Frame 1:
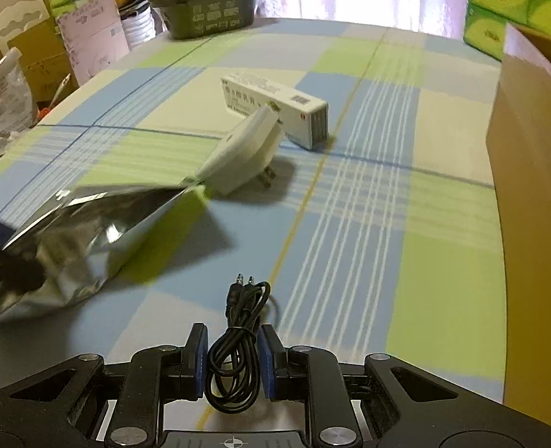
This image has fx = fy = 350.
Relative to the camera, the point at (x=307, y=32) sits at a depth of 565 mm.
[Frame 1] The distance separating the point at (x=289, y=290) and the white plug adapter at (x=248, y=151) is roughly 98 mm.
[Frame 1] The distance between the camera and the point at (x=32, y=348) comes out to 181 mm.
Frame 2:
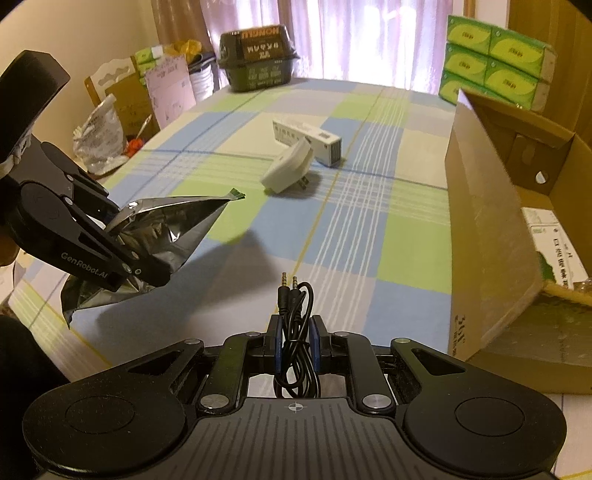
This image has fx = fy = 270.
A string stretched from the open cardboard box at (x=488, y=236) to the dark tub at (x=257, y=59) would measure 646 mm.
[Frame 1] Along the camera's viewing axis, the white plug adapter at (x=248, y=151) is 240 mm out.
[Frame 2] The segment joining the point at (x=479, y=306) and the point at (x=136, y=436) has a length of 193 mm.
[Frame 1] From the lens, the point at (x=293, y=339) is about 187 mm away.
